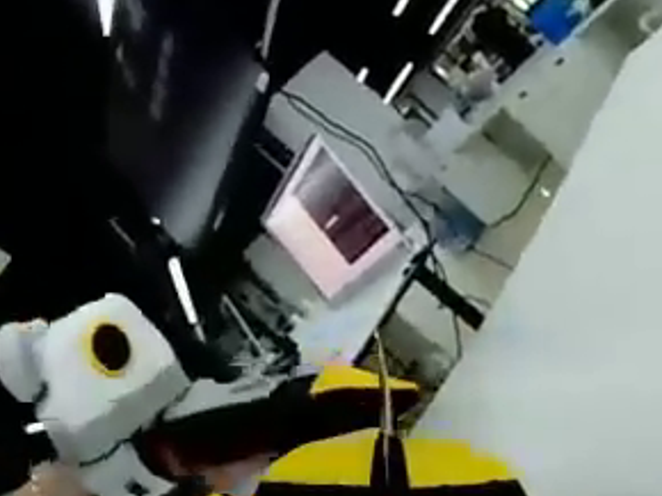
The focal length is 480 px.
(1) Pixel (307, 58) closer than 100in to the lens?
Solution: No.
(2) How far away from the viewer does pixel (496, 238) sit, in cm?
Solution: ~361.4cm.
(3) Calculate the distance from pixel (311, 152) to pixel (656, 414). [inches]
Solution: ~25.4in.
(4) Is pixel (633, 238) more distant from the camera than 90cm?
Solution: No.
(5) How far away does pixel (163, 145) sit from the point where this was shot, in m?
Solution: ~0.867m.
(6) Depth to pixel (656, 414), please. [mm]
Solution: ~255mm.
